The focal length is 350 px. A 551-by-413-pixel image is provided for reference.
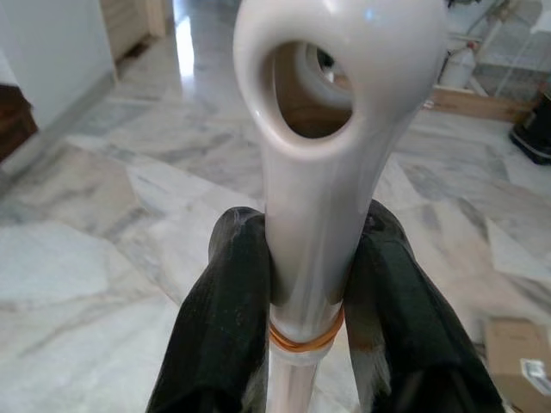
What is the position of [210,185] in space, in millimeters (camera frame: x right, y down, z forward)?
(-225, -64, 1170)

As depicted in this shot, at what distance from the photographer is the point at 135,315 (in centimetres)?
82.5

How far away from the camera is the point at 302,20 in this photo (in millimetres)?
56

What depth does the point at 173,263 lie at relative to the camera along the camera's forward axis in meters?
0.930

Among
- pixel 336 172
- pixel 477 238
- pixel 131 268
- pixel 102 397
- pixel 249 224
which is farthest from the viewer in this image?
pixel 477 238

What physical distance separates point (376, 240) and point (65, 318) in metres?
0.931

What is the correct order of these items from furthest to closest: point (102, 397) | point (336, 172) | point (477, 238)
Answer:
point (477, 238) → point (102, 397) → point (336, 172)

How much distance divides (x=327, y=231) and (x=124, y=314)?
0.881m

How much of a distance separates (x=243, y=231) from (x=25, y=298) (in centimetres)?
98.2

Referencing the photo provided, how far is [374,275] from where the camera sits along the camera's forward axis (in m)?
0.072

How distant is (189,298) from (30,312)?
3.131ft

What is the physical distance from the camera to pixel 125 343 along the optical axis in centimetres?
78.3

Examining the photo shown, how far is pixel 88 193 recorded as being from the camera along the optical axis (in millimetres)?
1085

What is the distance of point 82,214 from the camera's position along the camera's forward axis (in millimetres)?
1018

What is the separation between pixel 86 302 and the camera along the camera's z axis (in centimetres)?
83.7

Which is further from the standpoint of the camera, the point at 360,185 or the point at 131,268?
the point at 131,268

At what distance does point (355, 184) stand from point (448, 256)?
1.110 meters

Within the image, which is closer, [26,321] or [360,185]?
[360,185]

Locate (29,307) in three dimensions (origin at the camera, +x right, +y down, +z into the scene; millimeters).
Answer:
(-581, 241, 820)

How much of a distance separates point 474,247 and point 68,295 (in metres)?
1.145

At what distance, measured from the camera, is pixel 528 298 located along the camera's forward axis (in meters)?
0.959

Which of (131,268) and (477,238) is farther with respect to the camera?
(477,238)

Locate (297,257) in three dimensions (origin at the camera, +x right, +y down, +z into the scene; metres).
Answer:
(0.004, 0.011, 0.074)
